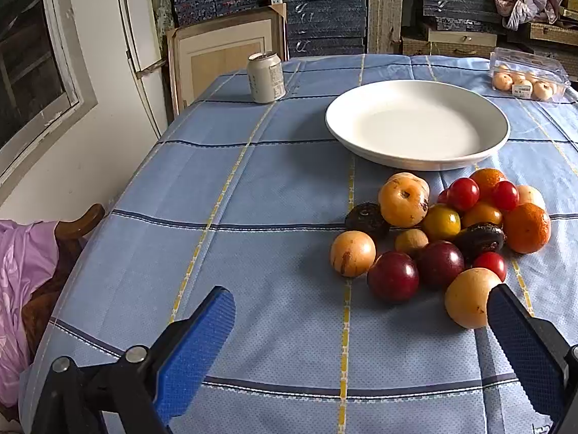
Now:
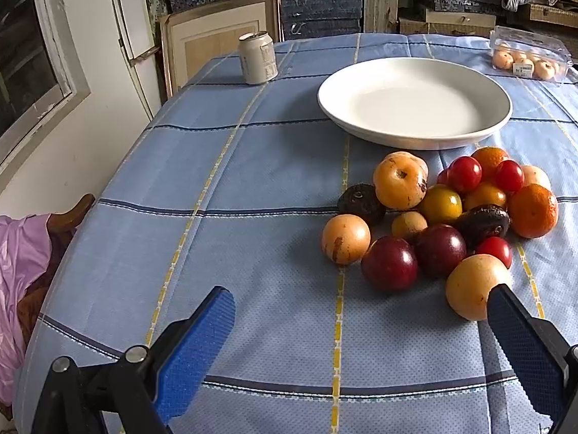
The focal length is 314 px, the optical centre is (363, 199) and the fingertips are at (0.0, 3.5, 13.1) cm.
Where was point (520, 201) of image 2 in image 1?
[515, 219]
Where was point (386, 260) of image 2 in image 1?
[389, 273]
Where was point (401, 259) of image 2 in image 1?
[404, 272]
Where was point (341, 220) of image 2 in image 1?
[348, 236]
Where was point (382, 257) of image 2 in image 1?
[386, 270]
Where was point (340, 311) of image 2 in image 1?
[347, 319]
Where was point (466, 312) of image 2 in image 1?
[464, 320]
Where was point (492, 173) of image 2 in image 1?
[489, 193]
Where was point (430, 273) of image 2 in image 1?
[431, 285]
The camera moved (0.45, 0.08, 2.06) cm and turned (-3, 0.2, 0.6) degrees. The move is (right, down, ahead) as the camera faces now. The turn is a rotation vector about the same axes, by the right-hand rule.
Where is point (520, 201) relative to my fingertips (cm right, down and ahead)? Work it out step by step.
Same point in image 1: (515, 219)
Lens distortion: too large to triangulate
Depth ≈ 24.4 cm
Right of the camera ≈ 13.5 cm
Down from the camera ≈ 0.2 cm
Offset = (right, down, depth) - fingertips = (13.5, 0.2, 24.4) - (0.0, 3.5, 13.1) = (13.5, -3.3, 11.3) cm
Would the fingertips close on that exact spot? no
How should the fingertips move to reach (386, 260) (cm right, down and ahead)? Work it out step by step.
Same point in image 1: (389, 273)
Lens distortion: small
Corrected for the turn = (389, 273) rotated by (3, -0.2, -0.6) degrees = (388, 256)
Disparity in y = 256 - 260 = -4 px, too small to triangulate
Depth ≈ 21.2 cm
Right of the camera = (x - centre x) · depth / focal length = (386 - 363) · 21.2 / 314 = 1.6 cm
Down from the camera = (y - centre y) · depth / focal length = (260 - 199) · 21.2 / 314 = 4.1 cm
Offset = (right, down, depth) - fingertips = (1.6, 4.1, 21.2) - (0.0, 3.5, 13.1) = (1.6, 0.6, 8.1) cm
Would the fingertips close on that exact spot? no
